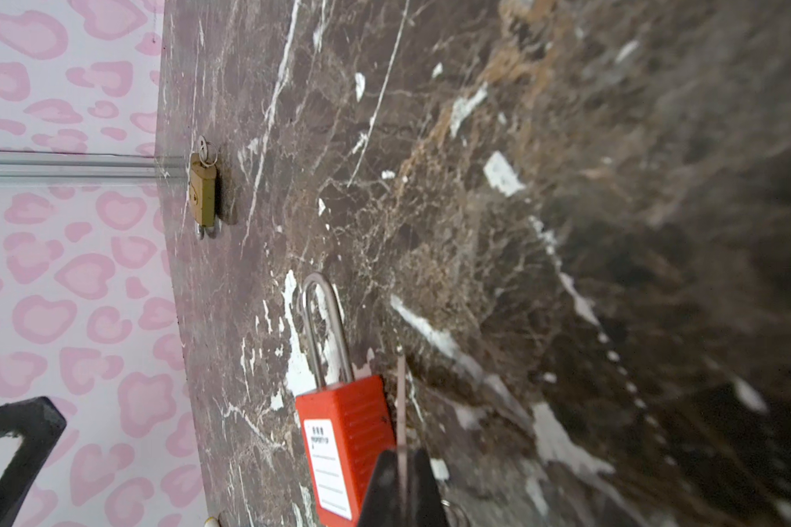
### Seen from in front of a backlit sign showing this photo, does the key at <401, 401> appear to the left or right of the brass padlock at <202, 192>?
A) right
B) left
A

### Suppose the robot picks up the brass padlock at <202, 192>, then the key at <401, 401>. Which way does its hand move between the picks, right or left?
A) left
B) right
B

### Consider two claims. First: the key at <401, 401> is farther from the lens than the brass padlock at <202, 192>. Second: the brass padlock at <202, 192> is farther from the lens than the key at <401, 401>. Which one is wrong, the first claim or the second claim?
A) the second claim
B) the first claim
B

